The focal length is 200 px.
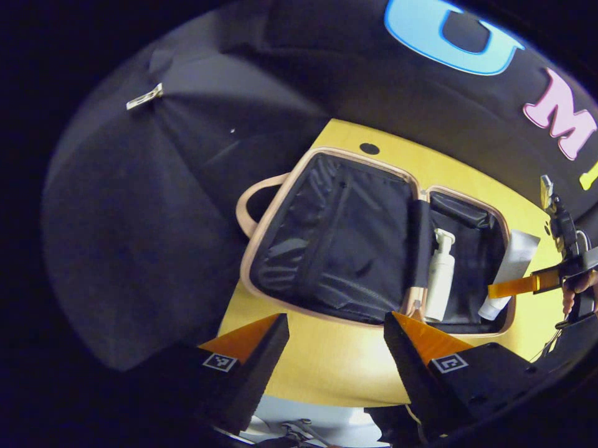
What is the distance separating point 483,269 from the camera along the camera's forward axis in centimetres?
26.3

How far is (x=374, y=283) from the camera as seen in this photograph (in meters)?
0.237

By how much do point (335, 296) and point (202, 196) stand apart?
0.446m

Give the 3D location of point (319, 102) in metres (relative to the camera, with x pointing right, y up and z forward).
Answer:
(0.038, 0.401, 0.486)

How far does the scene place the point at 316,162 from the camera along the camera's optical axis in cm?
36.3

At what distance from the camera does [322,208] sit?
1.019ft

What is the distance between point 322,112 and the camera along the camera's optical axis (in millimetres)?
532

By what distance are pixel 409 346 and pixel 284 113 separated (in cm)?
63.5

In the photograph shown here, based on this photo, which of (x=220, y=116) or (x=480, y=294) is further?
(x=220, y=116)

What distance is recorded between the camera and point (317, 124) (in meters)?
0.595

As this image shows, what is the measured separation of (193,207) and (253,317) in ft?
1.219

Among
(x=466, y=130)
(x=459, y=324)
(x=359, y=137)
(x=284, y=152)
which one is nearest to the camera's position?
(x=459, y=324)

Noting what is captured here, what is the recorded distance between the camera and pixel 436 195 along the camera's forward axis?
1.086 ft

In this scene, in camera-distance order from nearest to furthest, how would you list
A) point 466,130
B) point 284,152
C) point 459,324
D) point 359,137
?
point 459,324, point 466,130, point 359,137, point 284,152

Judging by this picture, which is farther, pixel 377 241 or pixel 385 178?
pixel 385 178

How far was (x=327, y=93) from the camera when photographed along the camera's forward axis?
435 mm

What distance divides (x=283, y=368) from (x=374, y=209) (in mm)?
317

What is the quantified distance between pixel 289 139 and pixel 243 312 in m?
0.586

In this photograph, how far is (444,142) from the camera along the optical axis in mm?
417

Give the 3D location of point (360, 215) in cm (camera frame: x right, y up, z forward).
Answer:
(9.4, 1.5, 30.0)

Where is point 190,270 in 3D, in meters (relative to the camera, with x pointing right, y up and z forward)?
(-0.363, -0.163, 0.577)

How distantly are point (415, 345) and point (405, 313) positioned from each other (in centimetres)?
14.8

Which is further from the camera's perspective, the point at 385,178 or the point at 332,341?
the point at 385,178
